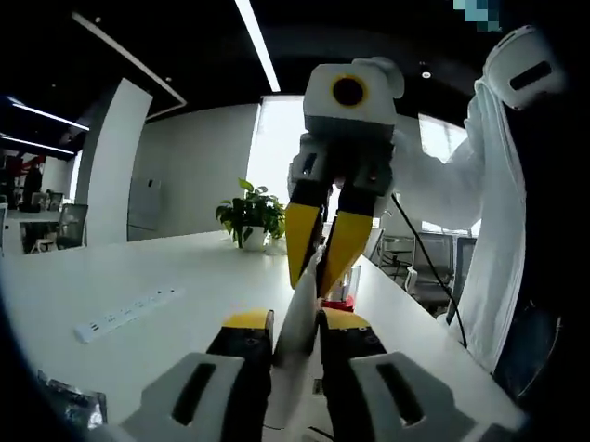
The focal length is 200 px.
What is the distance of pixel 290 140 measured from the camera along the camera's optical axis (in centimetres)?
253.8

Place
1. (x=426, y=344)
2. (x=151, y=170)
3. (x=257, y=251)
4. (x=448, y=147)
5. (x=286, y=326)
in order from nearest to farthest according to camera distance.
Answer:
1. (x=286, y=326)
2. (x=426, y=344)
3. (x=257, y=251)
4. (x=448, y=147)
5. (x=151, y=170)

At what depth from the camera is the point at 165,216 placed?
257.3 cm

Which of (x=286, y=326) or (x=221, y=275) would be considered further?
(x=221, y=275)

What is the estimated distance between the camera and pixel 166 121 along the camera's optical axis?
267.2 cm

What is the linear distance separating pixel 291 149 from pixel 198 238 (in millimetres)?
1847

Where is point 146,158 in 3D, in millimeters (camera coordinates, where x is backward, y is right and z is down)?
(-2651, -2706, -1129)

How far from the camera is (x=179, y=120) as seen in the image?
8.672ft

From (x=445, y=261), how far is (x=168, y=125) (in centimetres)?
452.6

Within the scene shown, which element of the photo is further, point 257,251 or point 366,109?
point 257,251

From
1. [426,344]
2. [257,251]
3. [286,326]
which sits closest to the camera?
[286,326]

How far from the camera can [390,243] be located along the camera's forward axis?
82.44 inches

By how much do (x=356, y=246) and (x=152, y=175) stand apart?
3609 mm

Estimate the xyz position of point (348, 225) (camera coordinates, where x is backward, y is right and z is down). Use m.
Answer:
(-0.109, 0.031, 0.002)

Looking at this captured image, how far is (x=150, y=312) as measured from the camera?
10.14 inches

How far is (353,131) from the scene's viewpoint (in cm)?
14.2

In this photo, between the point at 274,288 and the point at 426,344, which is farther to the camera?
the point at 274,288

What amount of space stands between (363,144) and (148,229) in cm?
337.5

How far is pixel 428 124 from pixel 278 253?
3059mm

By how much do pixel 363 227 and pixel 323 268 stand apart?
0.107ft

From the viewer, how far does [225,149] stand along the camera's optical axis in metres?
2.542

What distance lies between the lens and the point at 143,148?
2.672 meters

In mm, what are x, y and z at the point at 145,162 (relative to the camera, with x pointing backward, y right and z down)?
(-2648, -2713, -1058)
